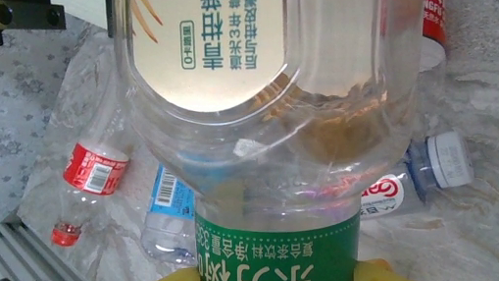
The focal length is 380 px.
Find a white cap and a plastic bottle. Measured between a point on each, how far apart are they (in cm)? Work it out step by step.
White cap: pixel (448, 152), depth ≈ 21.5 cm
Plastic bottle: pixel (167, 238), depth ≈ 30.4 cm
Offset in the image plane ≈ 19.6 cm
Depth offset = 30.4 − 21.5 = 8.9 cm
Distance = √(offset in the image plane² + depth offset²) = √(19.6² + 8.9²) = 21.5 cm
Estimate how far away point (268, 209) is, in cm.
7.2
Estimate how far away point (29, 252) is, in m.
0.59
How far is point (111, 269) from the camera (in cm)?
44.9
